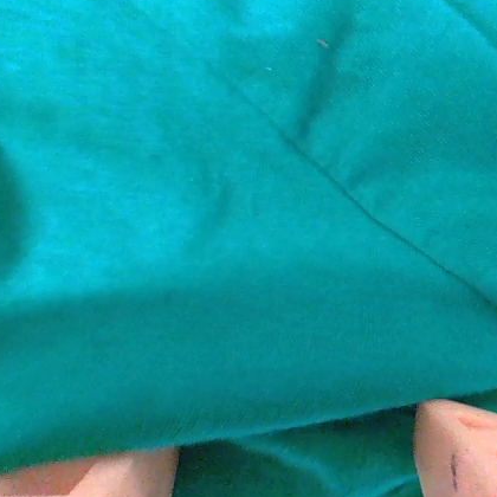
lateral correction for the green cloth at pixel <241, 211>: Left
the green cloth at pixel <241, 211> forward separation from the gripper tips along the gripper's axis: 17 millimeters
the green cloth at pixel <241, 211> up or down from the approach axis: Up
